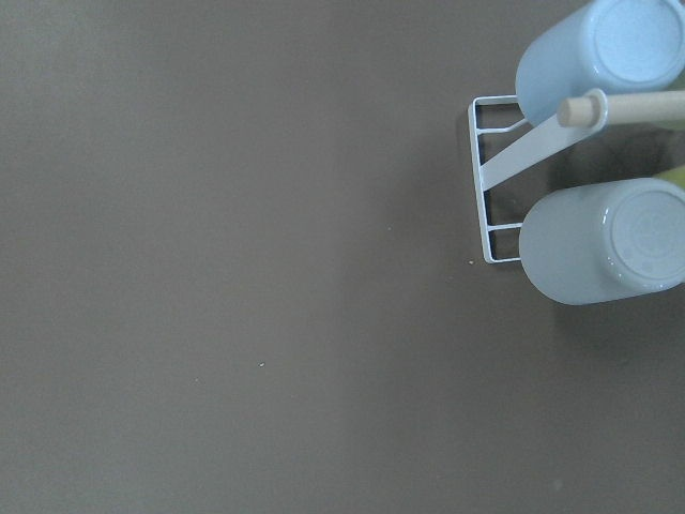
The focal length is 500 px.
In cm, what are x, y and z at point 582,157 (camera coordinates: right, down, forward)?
(19.7, -8.4, 40.8)

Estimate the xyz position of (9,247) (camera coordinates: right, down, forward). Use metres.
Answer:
(-0.257, -0.009, 0.382)

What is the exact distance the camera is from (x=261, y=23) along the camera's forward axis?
40.1cm

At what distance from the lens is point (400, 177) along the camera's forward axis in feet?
1.311

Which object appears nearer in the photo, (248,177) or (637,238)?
(637,238)

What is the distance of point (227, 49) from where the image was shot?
1.307ft

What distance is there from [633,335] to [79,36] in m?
0.503

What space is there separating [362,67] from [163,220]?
0.656ft

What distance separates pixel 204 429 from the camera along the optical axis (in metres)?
0.381

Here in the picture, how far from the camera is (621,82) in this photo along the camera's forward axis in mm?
250

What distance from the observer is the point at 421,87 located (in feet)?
1.327

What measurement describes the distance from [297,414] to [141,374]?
12.3 cm

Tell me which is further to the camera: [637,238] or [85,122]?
[85,122]

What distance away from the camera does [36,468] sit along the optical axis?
37.4 cm

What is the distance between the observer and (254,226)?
392mm

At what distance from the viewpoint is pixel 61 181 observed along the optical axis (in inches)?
15.22

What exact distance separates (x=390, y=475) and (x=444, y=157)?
25.4 centimetres

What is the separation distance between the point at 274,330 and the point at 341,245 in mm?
85

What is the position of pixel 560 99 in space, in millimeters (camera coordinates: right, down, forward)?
(123, -91, 282)

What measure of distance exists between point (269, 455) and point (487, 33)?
38.1 cm
